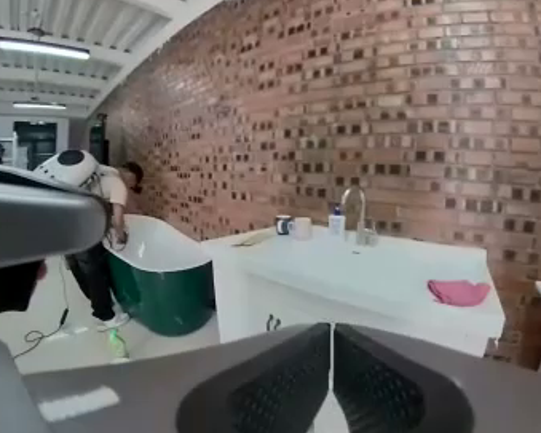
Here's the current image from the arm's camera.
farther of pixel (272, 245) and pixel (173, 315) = pixel (173, 315)
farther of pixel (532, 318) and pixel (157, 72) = pixel (157, 72)
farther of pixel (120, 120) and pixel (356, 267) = pixel (120, 120)
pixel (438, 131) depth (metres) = 0.760
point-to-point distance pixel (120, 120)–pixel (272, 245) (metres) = 3.179
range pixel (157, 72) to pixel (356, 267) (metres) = 2.626
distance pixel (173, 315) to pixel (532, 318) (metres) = 1.923
